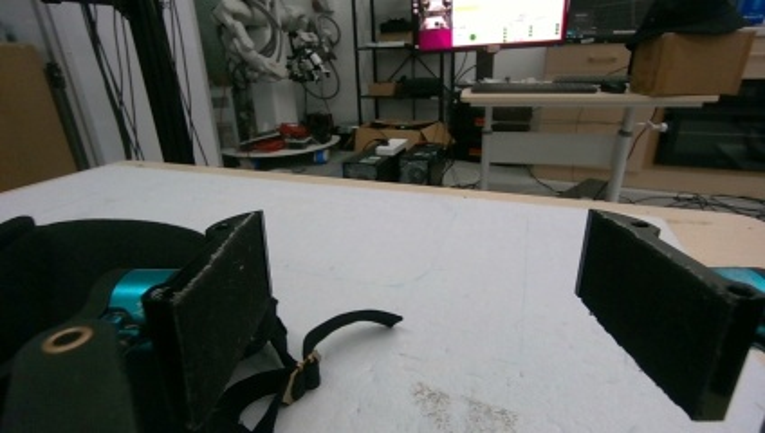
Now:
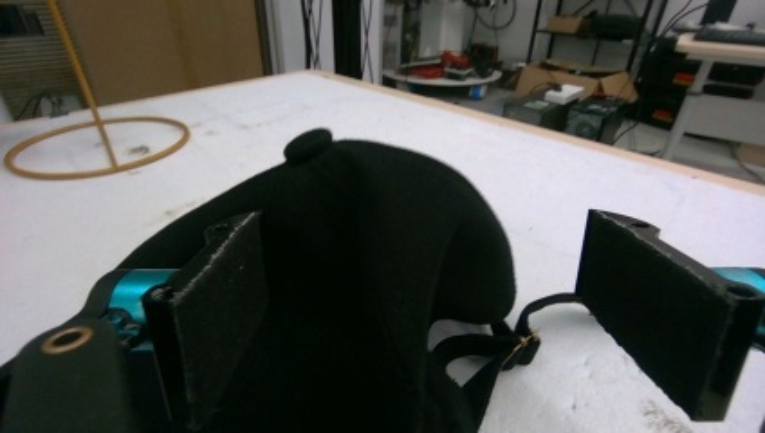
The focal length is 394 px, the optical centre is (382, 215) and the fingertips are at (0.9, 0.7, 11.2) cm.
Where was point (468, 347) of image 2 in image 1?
[257, 388]
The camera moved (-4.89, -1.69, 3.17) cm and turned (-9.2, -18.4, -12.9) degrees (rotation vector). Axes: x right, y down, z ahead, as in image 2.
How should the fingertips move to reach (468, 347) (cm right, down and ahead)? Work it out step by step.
Same point in image 1: (257, 388)
Lens distortion: small
With the camera's turn undone = (257, 388) rotated by (9.2, 18.4, 12.9) degrees = (365, 295)
Parallax in x = 365 - 468 = -103 px
Pixels from centre = 365 - 382 = -17 px
Depth = (focal length · move right - pixels from centre · move ahead) / parallax = (394 · (-4.89) - (-17) · 3.17) / (-103) = (-1926.66 - (-53.89)) / (-103) = -1872.77 / (-103) = 18.2 cm
Right of the camera = (x - centre x) · depth / focal length = (468 - 382) · 18.2 / 394 = 4.0 cm
Down from the camera = (y - centre y) · depth / focal length = (347 - 215) · 18.2 / 394 = 6.1 cm
From the fingertips = (right, down, depth) - fingertips = (4.0, 6.1, 18.2) - (0.9, 0.7, 11.2) = (3.1, 5.4, 7.0) cm
Would closing now pinch that exact spot? no
